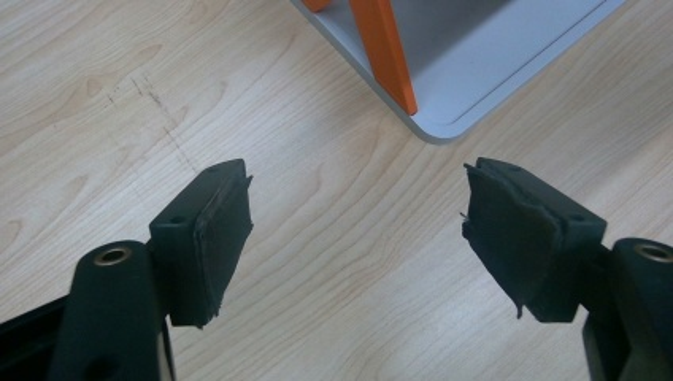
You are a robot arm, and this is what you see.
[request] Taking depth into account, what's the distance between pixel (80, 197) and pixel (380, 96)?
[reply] About 22.2 centimetres.
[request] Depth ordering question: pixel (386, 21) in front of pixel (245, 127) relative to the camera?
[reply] Yes.
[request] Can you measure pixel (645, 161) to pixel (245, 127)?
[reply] About 28.3 centimetres.
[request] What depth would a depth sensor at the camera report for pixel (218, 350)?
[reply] About 21.2 centimetres.
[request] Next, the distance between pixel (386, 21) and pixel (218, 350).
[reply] About 21.8 centimetres.
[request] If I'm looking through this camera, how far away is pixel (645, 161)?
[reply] About 24.0 centimetres.
